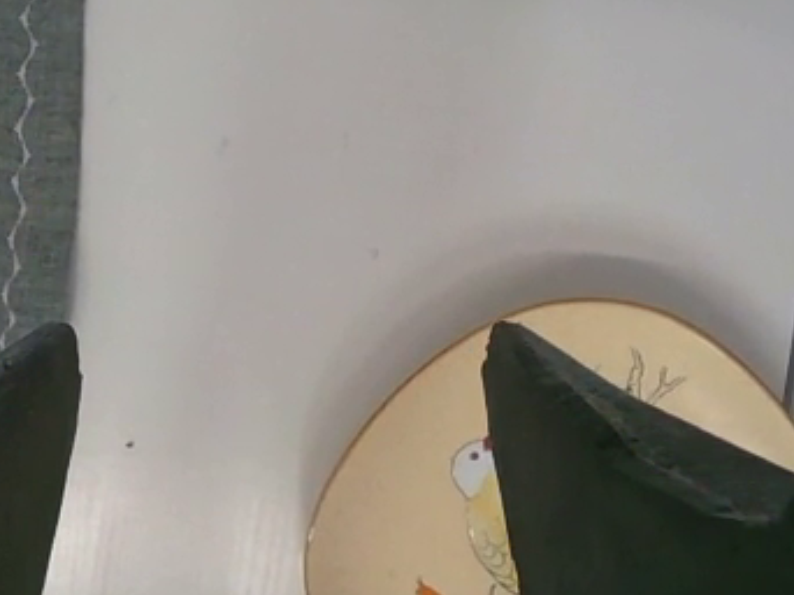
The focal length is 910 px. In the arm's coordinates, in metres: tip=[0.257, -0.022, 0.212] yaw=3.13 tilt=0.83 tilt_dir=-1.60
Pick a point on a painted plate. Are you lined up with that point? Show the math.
Painted plate: at (409, 575)
Going straight down, the gripper lands at: (268, 245)
Error right in the image ≈ 0.055 m
Error up in the image ≈ -0.129 m
Image right, in the arm's axes = (cos(yaw), sin(yaw)) = (cos(3.13), sin(3.13)) = (-1.000, 0.012)
Image up, in the arm's axes = (-sin(yaw), cos(yaw)) = (-0.012, -1.000)
Move = error right × image right + error up × image up = 0.055 × (-1.000, 0.012) + (-0.129) × (-0.012, -1.000) = (-0.053, 0.130) m
Goal = tip + move = (0.257, -0.022) + (-0.053, 0.130) = (0.204, 0.108) m
Distance to move = √((-0.053)² + 0.130²) = 0.140 m
Lined up (within 0.02 m)? 0.140 ≥ 0.02, so no
